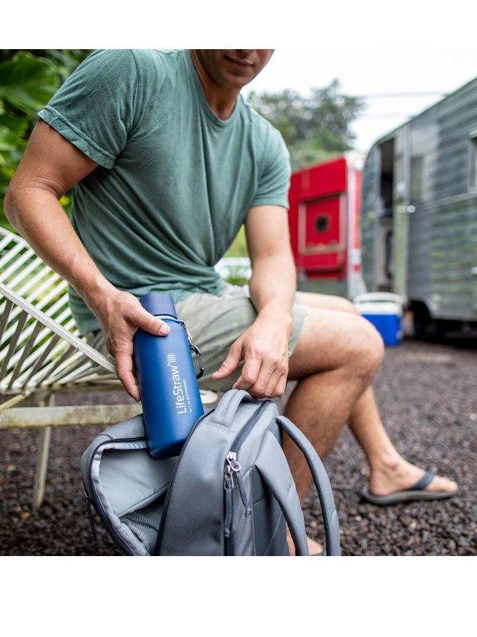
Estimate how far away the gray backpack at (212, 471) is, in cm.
83.1
